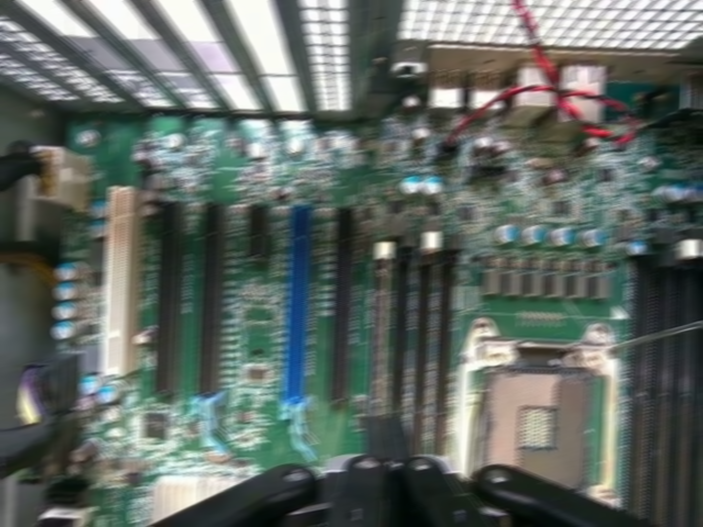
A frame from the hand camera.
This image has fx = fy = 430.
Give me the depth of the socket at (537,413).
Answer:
Maybe 20.6cm.
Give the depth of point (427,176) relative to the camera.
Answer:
Point (427,176) sits about 20.8cm away.
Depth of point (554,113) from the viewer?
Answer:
18.4cm, roughly.
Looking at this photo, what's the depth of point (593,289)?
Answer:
The camera is 20.3cm from point (593,289).
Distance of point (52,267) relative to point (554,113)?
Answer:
About 23.8cm, straight-line.
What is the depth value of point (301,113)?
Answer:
Approximately 20.2cm.
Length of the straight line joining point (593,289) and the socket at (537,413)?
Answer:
It's about 6.5cm.
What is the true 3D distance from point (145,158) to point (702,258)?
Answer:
Roughly 25.5cm.
